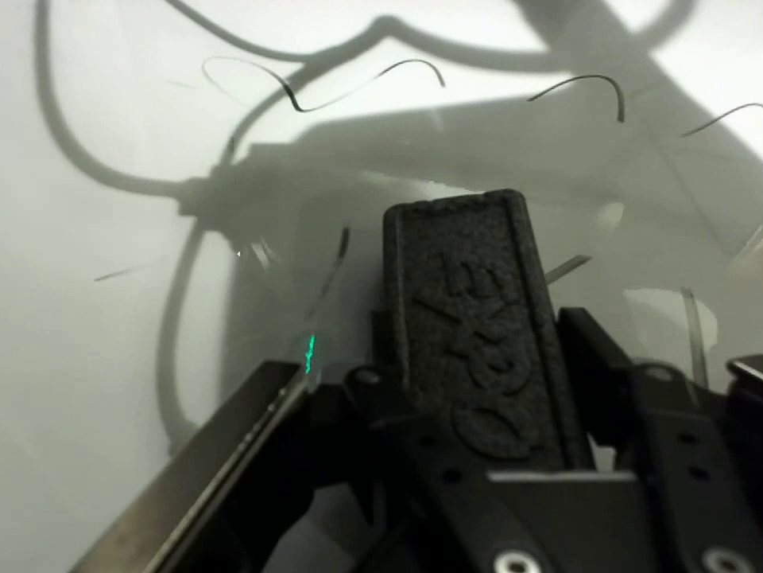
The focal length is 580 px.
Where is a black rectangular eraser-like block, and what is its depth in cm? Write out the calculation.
Pixel: (484, 372)
Endpoints: (399, 361), (553, 321)
Apparent size = sqrt((553 - 399)^2 + (361 - 321)^2) = 159 px
True size: about 4.1 cm
Distance from the camera = focal length * true size / apparent size = 580 * 4.1 / 159 = 15.0 cm
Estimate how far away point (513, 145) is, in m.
0.305
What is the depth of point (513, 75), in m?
0.339
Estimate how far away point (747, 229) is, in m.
0.277
